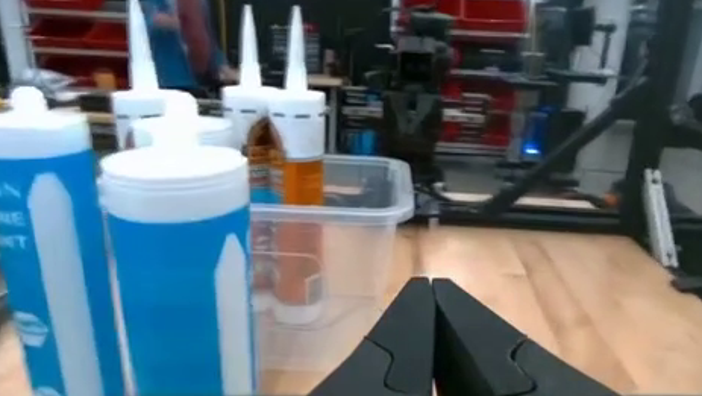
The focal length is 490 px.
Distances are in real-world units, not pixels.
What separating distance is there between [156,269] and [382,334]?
0.117 metres

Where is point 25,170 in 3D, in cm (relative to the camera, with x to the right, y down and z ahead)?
(-15.3, -1.3, 24.2)

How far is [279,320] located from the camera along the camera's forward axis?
1.334 ft

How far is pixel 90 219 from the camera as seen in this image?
26.6cm

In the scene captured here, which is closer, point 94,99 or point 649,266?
point 649,266

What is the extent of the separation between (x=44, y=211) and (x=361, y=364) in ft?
0.780

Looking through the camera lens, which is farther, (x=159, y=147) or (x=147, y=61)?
(x=147, y=61)

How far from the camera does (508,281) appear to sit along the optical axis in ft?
1.909

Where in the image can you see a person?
(187, 25)

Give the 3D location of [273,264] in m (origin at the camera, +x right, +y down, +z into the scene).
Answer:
(-0.058, 0.051, 0.378)

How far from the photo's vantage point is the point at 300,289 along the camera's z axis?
385 mm

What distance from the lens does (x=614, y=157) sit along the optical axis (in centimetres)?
76.4

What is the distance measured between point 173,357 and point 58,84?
111.92 inches

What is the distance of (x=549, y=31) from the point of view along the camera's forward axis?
405.6 centimetres

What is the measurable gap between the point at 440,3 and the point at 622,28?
1564 millimetres

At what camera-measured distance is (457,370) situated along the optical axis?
0.249 ft

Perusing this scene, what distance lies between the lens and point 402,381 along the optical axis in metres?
0.061

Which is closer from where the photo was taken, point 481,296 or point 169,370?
point 169,370
